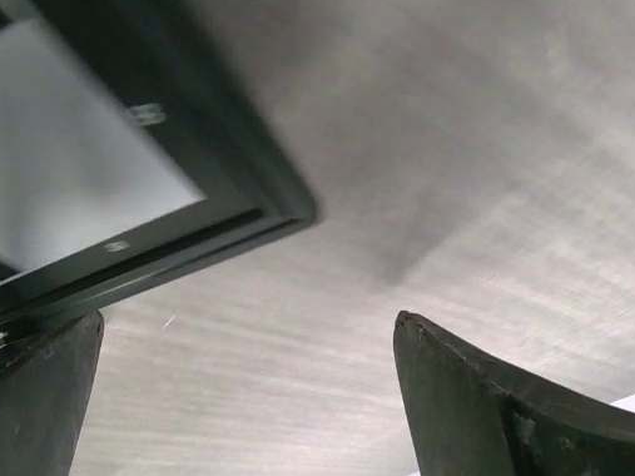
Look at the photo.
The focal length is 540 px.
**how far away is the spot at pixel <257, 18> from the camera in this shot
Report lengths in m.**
Somewhere near 0.085 m.

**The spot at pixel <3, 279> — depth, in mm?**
Estimated at 115 mm.

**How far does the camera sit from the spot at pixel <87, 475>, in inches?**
The camera is 10.4 in from the spot at pixel <87, 475>.

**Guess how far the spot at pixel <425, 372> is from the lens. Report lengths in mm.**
The camera is 123 mm from the spot at pixel <425, 372>.

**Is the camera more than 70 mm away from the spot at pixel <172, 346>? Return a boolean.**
True

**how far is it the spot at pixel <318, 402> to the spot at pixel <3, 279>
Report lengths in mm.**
Best guess: 149 mm.

